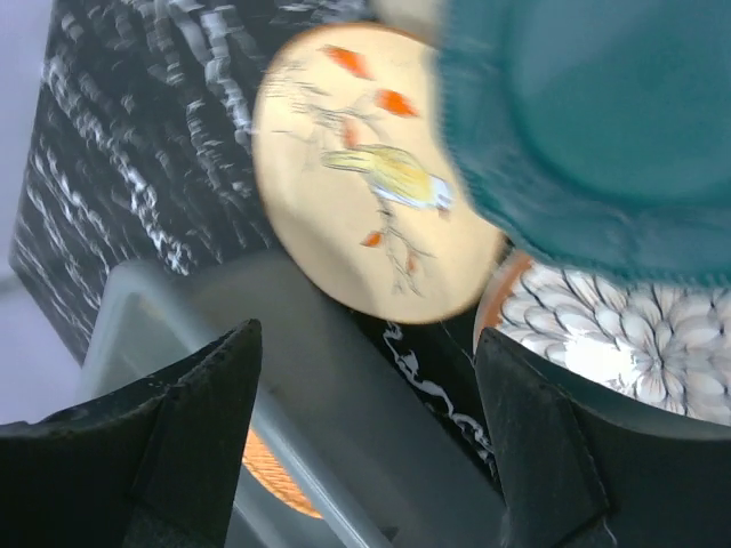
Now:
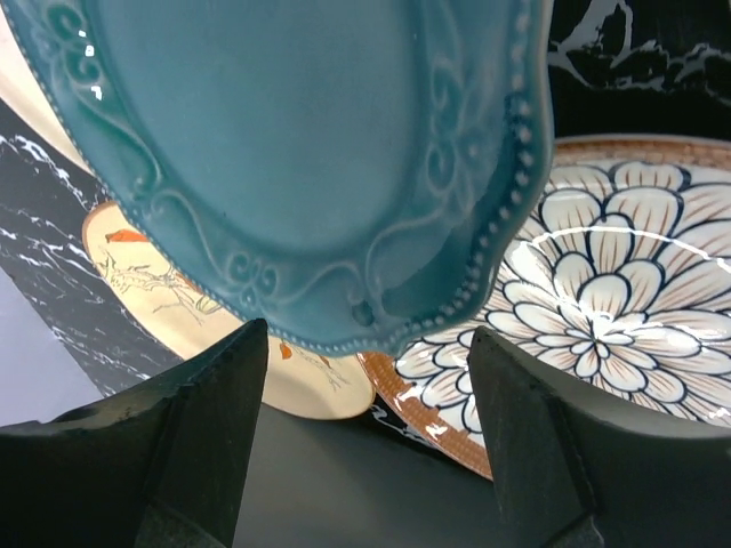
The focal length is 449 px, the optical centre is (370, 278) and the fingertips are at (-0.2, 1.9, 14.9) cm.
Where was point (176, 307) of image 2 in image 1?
[299, 142]
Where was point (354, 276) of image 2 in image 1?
[623, 224]
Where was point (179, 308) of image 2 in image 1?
[301, 145]
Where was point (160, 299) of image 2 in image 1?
[291, 126]
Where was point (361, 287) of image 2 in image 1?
[626, 233]
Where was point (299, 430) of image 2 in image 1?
[315, 298]
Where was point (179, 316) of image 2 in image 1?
[294, 151]
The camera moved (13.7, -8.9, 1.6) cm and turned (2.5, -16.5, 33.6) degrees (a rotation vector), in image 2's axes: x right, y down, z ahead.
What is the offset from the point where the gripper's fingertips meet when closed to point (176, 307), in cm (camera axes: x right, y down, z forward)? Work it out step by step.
In image 1: (299, 142)
Lens distortion: small
With the camera's turn undone = (299, 142) rotated by (-2.5, 16.5, -33.6) degrees = (366, 189)
Parallax in x = 366 − 176 = 190 px
Pixels from centre = 366 − 370 = -4 px
Depth = (focal length × move right − pixels from centre × move ahead) / parallax = (449 × 13.7 − (-4) × 1.6) / 190 = (6151.3 − (-6.4)) / 190 = 6157.7 / 190 = 32.4 cm
Right of the camera = (x − centre x) × depth / focal length = (176 − 370) × 32.4 / 449 = -14.0 cm
Down from the camera = (y − centre y) × depth / focal length = (307 − 278) × 32.4 / 449 = 2.1 cm
Offset = (right, down, depth) − fingertips = (-14.0, 2.1, 32.4) − (-0.2, 1.9, 14.9) = (-13.8, 0.2, 17.5) cm
Is that point where the fingertips would close? no
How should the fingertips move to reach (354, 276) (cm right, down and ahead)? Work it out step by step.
In image 1: (623, 224)
Lens distortion: small
With the camera's turn undone = (623, 224) rotated by (-2.5, 16.5, -33.6) degrees = (729, 34)
Parallax in x = 729 − 354 = 375 px
Pixels from centre = 729 − 370 = 359 px
Depth = (focal length × move right − pixels from centre × move ahead) / parallax = (449 × 13.7 − 359 × 1.6) / 375 = (6151.3 − 574.4) / 375 = 5576.9 / 375 = 14.9 cm
Right of the camera = (x − centre x) × depth / focal length = (354 − 370) × 14.9 / 449 = -0.5 cm
Down from the camera = (y − centre y) × depth / focal length = (276 − 278) × 14.9 / 449 = -0.1 cm
Offset = (right, down, depth) − fingertips = (-0.5, -0.1, 14.9) − (-0.2, 1.9, 14.9) = (-0.3, -2.0, 0.0) cm
Is that point where the fingertips would close? no
